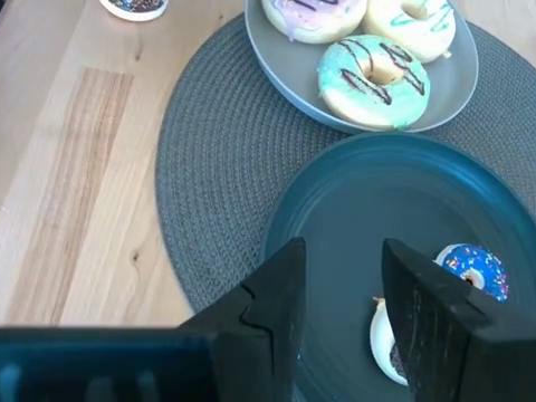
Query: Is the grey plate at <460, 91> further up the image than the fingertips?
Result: yes
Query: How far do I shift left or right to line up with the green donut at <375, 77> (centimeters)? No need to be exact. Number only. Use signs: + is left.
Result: -3
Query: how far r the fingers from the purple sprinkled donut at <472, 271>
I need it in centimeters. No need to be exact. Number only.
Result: 15
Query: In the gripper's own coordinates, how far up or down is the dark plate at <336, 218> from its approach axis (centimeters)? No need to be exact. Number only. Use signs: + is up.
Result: -4
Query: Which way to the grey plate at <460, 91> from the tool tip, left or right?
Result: right
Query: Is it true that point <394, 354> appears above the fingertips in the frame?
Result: no
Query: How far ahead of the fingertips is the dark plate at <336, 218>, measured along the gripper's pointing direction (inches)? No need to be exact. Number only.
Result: 5
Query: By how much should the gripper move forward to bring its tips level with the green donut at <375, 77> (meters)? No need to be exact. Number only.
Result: 0.18
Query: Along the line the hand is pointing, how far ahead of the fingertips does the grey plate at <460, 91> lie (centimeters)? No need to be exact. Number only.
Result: 22
